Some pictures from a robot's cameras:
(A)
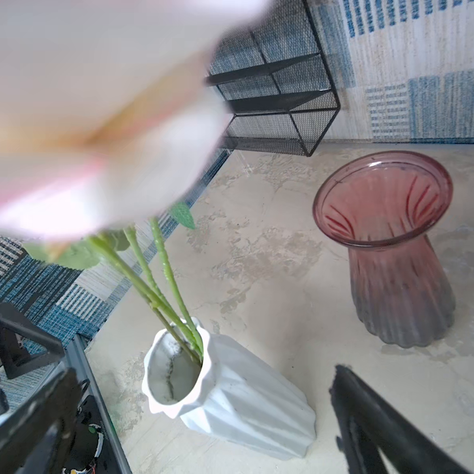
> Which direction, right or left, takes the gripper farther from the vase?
left
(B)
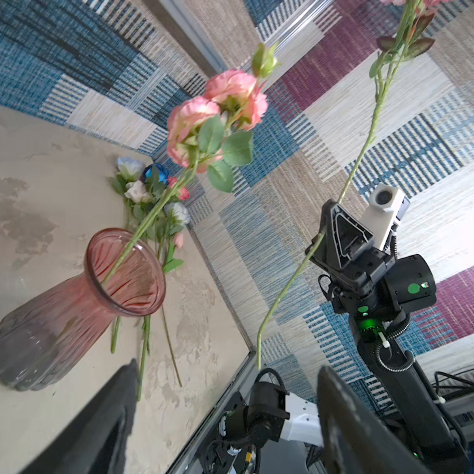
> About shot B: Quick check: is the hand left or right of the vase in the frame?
right
